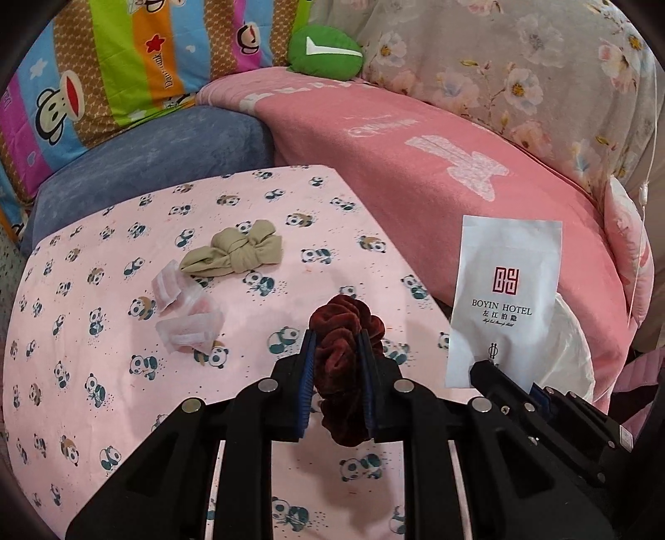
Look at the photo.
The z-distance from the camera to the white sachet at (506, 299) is 125mm.
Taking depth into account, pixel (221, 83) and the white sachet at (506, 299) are 1016mm apart.
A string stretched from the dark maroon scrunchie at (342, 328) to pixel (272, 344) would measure 126mm.
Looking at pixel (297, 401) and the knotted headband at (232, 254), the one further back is the knotted headband at (232, 254).
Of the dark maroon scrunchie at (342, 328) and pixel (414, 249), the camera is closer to the dark maroon scrunchie at (342, 328).
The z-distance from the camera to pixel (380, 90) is 814mm.
